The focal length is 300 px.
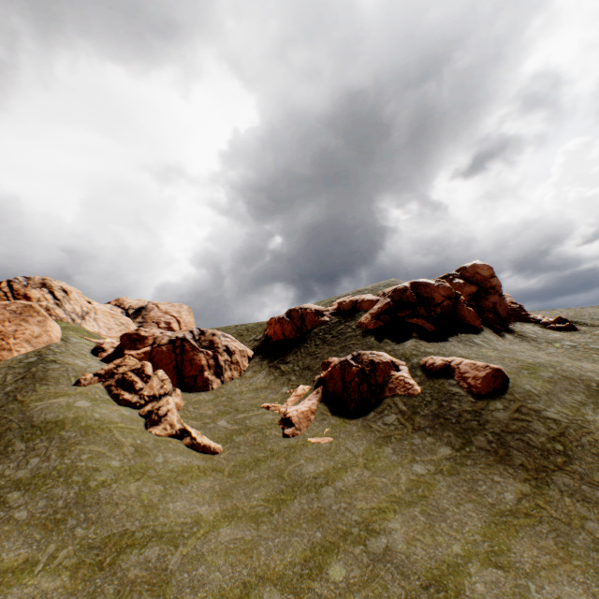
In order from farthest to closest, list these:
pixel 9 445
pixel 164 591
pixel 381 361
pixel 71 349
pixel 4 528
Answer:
pixel 71 349
pixel 381 361
pixel 9 445
pixel 4 528
pixel 164 591

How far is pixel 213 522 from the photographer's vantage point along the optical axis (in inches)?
475

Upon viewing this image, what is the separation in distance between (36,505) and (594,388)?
2861cm

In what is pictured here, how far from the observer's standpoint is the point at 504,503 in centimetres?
1239

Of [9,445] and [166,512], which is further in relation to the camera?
[9,445]

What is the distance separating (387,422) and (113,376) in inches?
740

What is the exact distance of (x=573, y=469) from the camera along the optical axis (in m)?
13.2

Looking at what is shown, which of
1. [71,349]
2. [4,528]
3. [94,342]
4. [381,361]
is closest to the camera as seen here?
[4,528]

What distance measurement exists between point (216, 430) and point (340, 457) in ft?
27.0

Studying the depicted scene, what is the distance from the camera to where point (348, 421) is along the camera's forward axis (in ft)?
63.6

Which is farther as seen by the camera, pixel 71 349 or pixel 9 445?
pixel 71 349

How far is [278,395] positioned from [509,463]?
15.6 m

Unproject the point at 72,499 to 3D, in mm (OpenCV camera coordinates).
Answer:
(-8922, 7855, 11773)

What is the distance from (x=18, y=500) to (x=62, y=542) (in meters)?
2.80

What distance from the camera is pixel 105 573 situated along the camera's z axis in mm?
9750

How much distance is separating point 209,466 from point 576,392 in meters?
21.4

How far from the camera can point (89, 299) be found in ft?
177

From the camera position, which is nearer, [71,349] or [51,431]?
[51,431]

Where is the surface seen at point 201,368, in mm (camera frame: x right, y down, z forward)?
(-8899, 6259, 27250)

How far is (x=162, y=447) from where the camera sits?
15953mm

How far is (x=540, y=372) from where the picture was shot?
19688mm

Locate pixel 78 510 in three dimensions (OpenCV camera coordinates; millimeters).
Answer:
(-8470, 8076, 11461)

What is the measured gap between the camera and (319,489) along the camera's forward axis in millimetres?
13984
